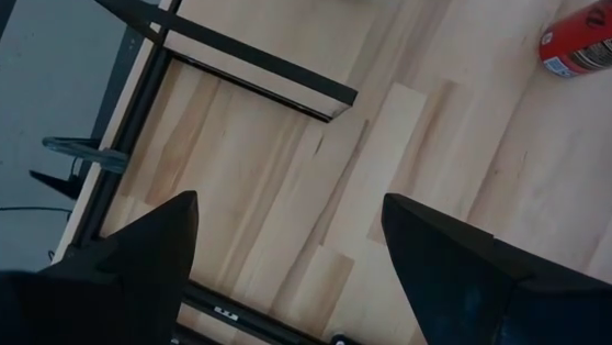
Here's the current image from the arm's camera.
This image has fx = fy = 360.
tcp to the red cola can along the approach axis, how far
(a) 253 mm
(b) 522 mm
(c) 123 mm
(d) 60 mm
a
Tool frame: the red cola can's up/down offset from the tool axis?
(a) 38 mm up
(b) 38 mm down
a
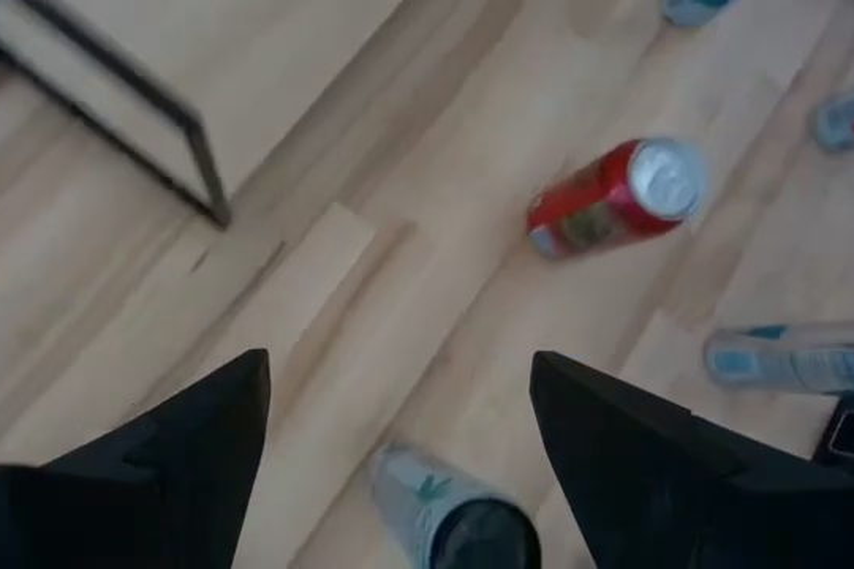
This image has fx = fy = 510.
tcp to the red cola can along the approach axis, how far
(a) 108 mm
(b) 895 mm
(c) 442 mm
(d) 219 mm
d
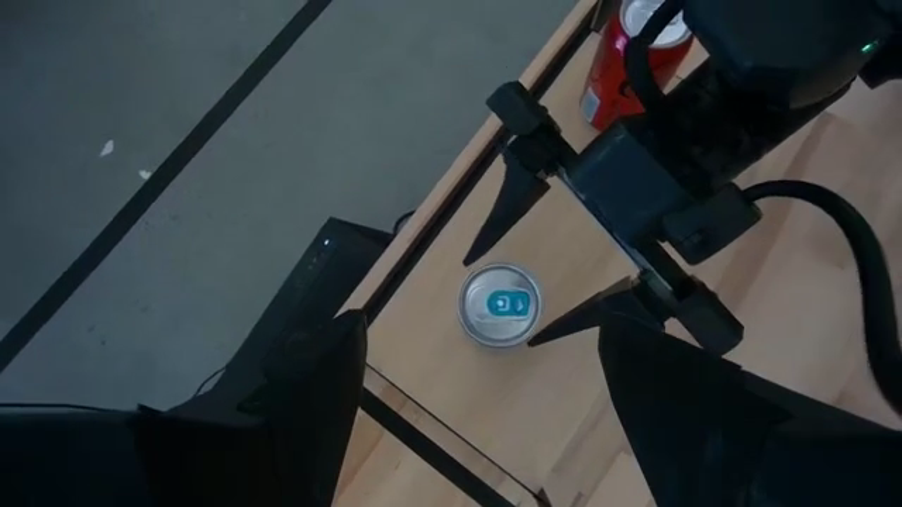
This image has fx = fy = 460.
tcp to the can at (499,303) along the approach axis, how far
(a) 682 mm
(b) 1443 mm
(c) 153 mm
(d) 323 mm
c
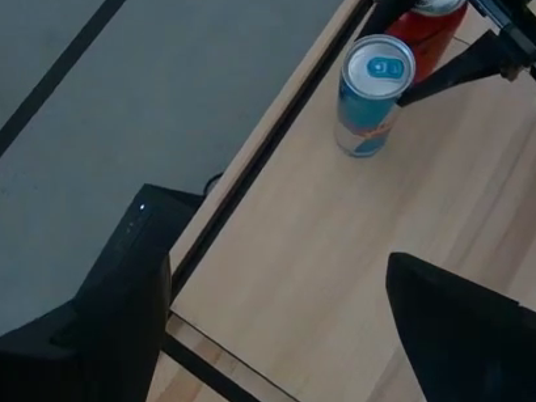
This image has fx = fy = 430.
tcp to the red can along the approach axis, how far
(a) 123 mm
(b) 271 mm
(c) 56 mm
(d) 26 mm
b
